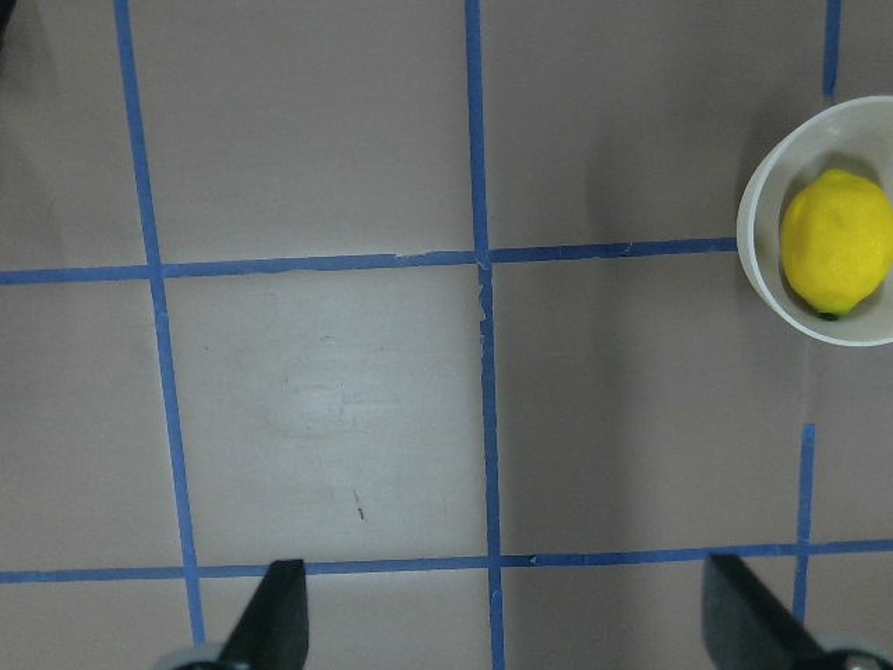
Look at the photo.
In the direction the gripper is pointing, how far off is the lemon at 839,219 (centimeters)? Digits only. 25.4
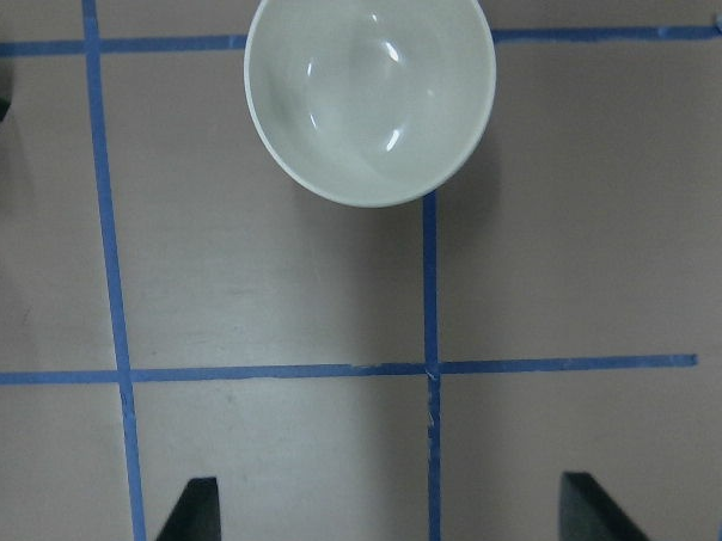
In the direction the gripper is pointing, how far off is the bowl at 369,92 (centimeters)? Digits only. 25.8
